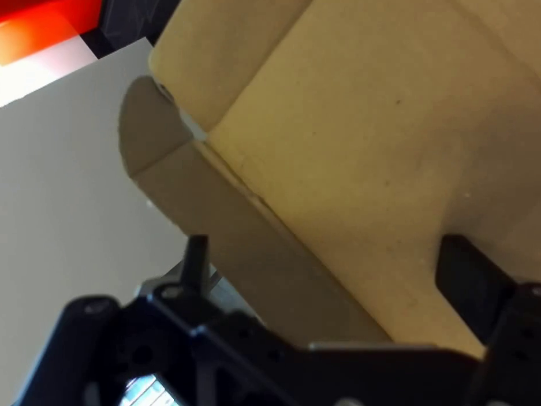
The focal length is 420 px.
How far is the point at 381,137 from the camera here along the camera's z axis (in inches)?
6.38

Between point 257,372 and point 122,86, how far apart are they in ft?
4.855

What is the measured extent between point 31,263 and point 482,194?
1.264m

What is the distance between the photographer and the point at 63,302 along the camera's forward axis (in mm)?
1184

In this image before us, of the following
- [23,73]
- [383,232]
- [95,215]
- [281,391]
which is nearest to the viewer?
[281,391]

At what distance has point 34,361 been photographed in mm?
1114

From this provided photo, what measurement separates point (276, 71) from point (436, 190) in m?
0.077

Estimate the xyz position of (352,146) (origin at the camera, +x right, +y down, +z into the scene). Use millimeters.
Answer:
(32, -22, 169)

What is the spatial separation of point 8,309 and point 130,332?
4.028ft

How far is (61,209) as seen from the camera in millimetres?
1228

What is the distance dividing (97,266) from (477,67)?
128.9 cm

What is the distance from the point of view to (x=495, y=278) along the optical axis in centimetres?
13.1

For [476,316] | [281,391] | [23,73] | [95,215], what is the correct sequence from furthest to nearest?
[23,73] > [95,215] > [476,316] > [281,391]

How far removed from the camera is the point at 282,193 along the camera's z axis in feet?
0.644

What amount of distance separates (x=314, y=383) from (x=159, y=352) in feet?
0.183

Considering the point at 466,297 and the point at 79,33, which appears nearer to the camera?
the point at 466,297

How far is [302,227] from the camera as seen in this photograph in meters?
0.199

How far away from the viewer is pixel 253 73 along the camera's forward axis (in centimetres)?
17.6

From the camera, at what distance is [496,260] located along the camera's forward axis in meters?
0.159

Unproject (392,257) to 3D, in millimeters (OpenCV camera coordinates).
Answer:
(51, 23, 181)

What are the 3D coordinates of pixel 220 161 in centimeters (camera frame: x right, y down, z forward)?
(-2.4, -2.0, 20.3)

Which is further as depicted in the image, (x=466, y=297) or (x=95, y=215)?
(x=95, y=215)

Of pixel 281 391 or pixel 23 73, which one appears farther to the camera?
pixel 23 73
